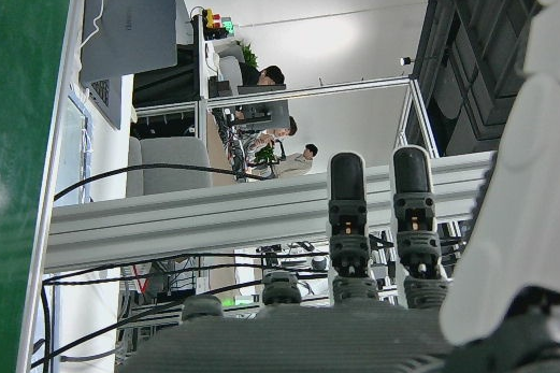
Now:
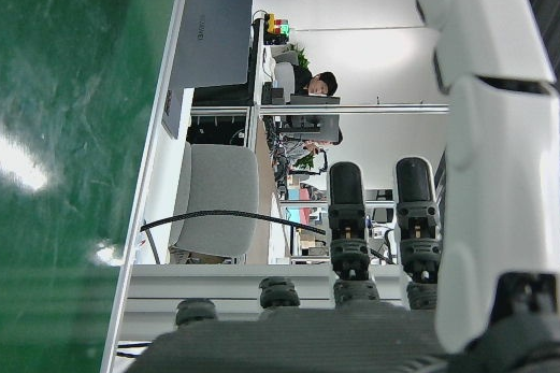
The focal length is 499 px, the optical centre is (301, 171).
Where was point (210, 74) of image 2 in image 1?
[143, 61]
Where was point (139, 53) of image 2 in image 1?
[41, 8]
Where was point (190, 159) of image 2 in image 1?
[140, 154]
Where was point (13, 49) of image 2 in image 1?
out of view
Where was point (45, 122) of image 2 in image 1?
out of view
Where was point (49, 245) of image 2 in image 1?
out of view
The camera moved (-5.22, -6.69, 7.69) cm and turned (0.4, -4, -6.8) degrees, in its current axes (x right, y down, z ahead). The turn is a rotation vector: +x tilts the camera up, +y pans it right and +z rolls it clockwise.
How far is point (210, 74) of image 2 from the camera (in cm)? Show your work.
Match in image 1: (143, 61)
Lens distortion: small
Corrected for the turn = (143, 61) rotated by (-0.4, 4, 6.8) degrees = (194, 51)
Disparity in y = 51 − 74 = -23 px
Pixels from centre = 51 − 171 = -120 px
Depth = (focal length × move down − pixels from centre × move ahead) / disparity = (499 × (-6.69) − (-120) × 7.69) / (-23) = (-3338.31 − (-922.8)) / (-23) = -2415.51 / (-23) = 105.0 cm
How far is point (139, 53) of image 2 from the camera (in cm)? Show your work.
Match in image 1: (41, 8)
Lens distortion: small
Corrected for the turn = (41, 8) rotated by (-0.4, 4, 6.8) degrees = (104, -10)
Disparity in y = -10 − 53 = -63 px
Pixels from centre = -10 − 171 = -181 px
Depth = (focal length × move down − pixels from centre × move ahead) / disparity = (499 × (-6.69) − (-181) × 7.69) / (-63) = (-3338.31 − (-1391.89)) / (-63) = -1946.42 / (-63) = 30.9 cm
